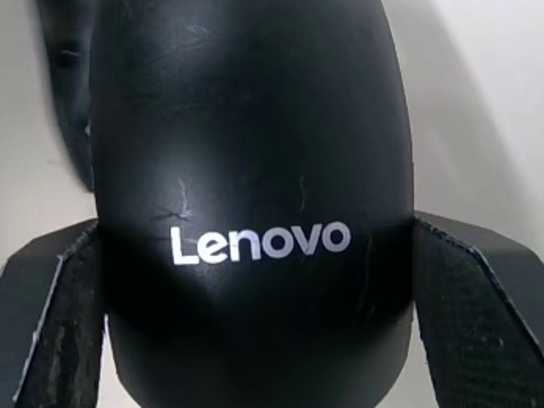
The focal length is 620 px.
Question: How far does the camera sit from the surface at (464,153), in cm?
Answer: 19.4 cm.

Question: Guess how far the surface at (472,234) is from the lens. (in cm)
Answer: 8.7 cm.

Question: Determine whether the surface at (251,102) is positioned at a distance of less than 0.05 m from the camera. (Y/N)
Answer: N.

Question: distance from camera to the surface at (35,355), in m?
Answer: 0.058 m.

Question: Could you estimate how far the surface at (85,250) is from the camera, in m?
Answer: 0.083 m.

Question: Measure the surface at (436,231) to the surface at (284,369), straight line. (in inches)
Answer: 1.1 in.

